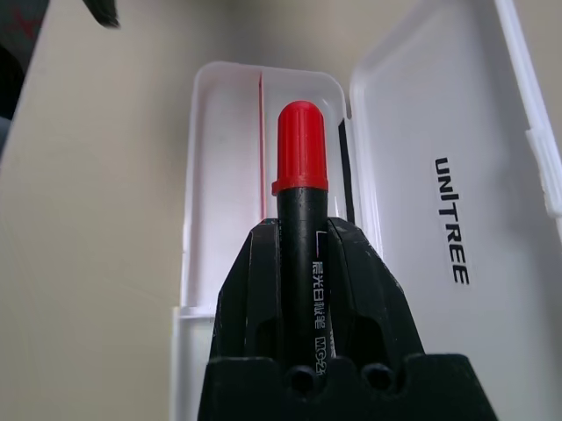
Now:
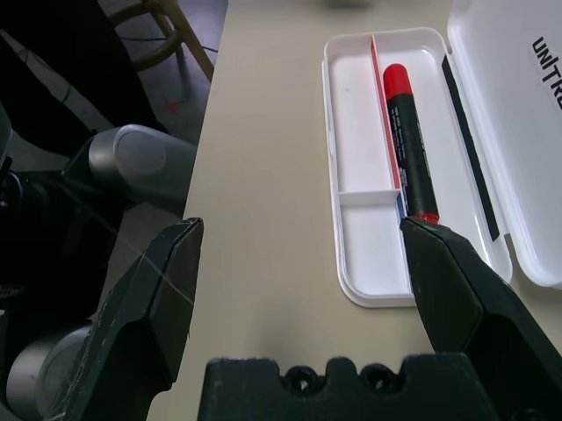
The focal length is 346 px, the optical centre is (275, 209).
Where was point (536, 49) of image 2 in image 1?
[438, 169]
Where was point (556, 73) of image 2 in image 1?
[453, 213]
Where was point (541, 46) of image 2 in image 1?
[444, 168]
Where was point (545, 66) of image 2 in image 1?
[444, 196]
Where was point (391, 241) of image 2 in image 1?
hidden
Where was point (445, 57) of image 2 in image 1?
[343, 120]
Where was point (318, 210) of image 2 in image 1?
[159, 322]
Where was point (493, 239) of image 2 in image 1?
hidden
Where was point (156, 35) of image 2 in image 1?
out of view
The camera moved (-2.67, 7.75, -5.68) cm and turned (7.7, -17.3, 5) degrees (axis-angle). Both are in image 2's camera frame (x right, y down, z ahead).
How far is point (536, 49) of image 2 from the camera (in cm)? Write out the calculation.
Match in image 1: (438, 169)
Lens distortion: small
With the camera's turn undone = (438, 169) rotated by (-7.7, 17.3, -5) degrees = (586, 190)
Shift in y = 190 - 49 = 141 px
Pixels from centre = 190 - 209 = -19 px
Depth = (focal length * move down - pixels from centre * move ahead) / shift = (346 * 7.75 - (-19) * (-5.68)) / 141 = (2681.5 - 107.92) / 141 = 2573.58 / 141 = 18.3 cm
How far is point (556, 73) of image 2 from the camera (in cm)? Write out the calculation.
Match in image 1: (453, 213)
Lens distortion: small
With the camera's turn undone = (453, 213) rotated by (-7.7, 17.3, -5) degrees = (620, 242)
Shift in y = 242 - 73 = 169 px
Pixels from centre = 242 - 209 = 33 px
Depth = (focal length * move down - pixels from centre * move ahead) / shift = (346 * 7.75 - 33 * (-5.68)) / 169 = (2681.5 - (-187.44)) / 169 = 2868.94 / 169 = 17.0 cm
